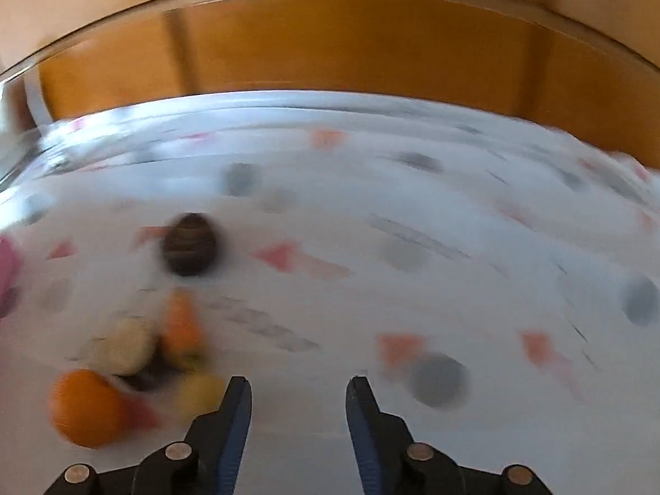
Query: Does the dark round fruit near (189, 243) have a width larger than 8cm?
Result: no
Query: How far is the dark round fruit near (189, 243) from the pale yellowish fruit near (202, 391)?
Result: ~9.8cm
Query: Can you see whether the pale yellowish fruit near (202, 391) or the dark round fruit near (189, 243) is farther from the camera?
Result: the dark round fruit
